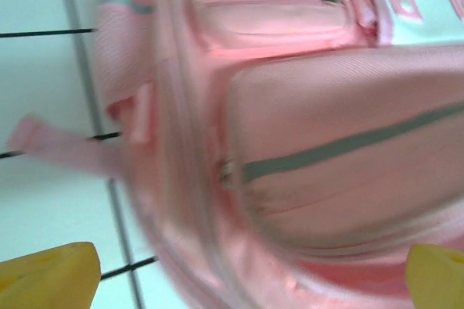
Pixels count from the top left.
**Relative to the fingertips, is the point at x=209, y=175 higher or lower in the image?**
higher

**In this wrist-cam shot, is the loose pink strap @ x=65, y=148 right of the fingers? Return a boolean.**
false

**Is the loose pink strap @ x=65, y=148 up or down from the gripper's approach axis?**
down

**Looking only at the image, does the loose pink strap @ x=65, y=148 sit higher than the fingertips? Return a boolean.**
true

